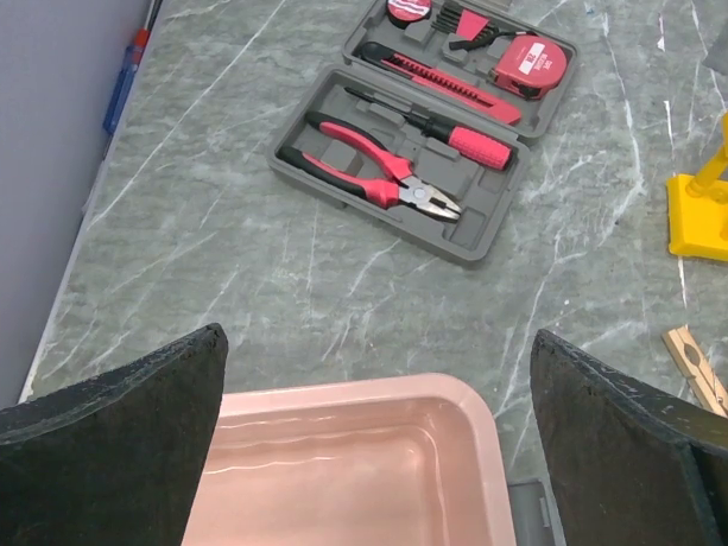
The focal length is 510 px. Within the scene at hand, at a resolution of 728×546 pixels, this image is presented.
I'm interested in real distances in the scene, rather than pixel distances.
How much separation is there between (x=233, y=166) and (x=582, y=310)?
0.322 meters

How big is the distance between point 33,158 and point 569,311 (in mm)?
447

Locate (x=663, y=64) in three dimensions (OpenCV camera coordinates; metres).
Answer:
(0.301, -0.210, 0.493)

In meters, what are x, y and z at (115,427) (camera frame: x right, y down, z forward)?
(-0.044, 0.028, 0.094)

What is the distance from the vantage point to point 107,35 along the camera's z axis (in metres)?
0.501

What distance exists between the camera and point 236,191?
1.477ft

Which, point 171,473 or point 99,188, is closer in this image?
point 171,473

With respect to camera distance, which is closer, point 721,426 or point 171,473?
point 721,426

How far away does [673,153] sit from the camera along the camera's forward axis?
45.7 centimetres

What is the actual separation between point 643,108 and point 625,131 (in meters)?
0.034

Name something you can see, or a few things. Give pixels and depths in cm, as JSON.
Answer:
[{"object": "pink tub", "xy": [372, 389], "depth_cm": 24.9}]

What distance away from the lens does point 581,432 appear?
0.337 feet

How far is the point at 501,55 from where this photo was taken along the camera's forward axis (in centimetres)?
47.3

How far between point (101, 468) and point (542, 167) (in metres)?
0.438

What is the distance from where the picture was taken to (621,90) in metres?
0.482

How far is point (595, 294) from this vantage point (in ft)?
1.349

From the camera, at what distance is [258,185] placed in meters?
0.452

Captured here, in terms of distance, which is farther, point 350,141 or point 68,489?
point 350,141
